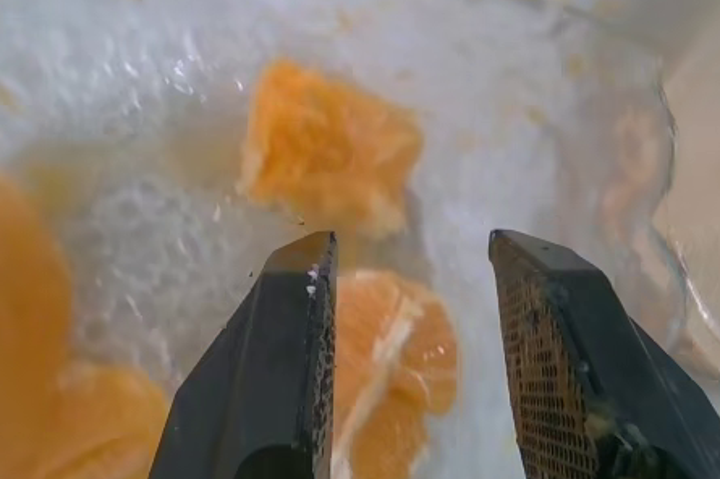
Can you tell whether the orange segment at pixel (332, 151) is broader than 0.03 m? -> Yep.
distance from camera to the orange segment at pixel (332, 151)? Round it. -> It's 0.16 m away.
